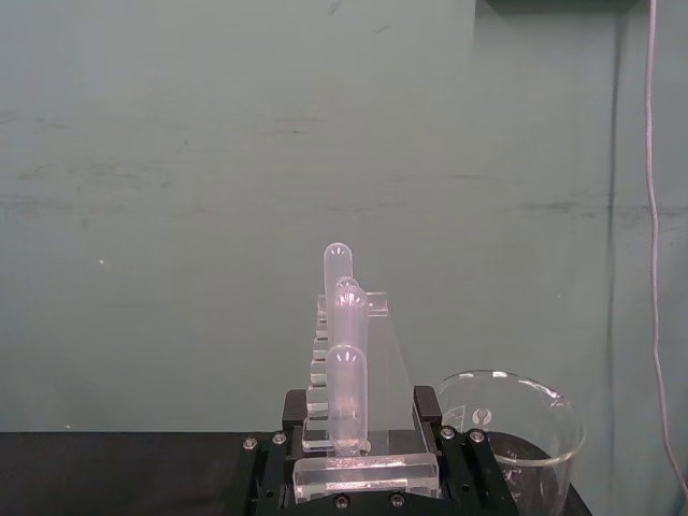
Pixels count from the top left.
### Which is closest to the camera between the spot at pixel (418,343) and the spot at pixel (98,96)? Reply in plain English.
The spot at pixel (98,96) sits closer.

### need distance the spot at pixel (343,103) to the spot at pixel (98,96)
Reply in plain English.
About 38.5 cm, straight-line.

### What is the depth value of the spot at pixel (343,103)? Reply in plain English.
The camera is 65.5 cm from the spot at pixel (343,103).

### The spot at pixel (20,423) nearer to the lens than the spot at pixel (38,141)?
No

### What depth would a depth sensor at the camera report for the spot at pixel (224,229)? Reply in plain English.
Around 72.8 cm.

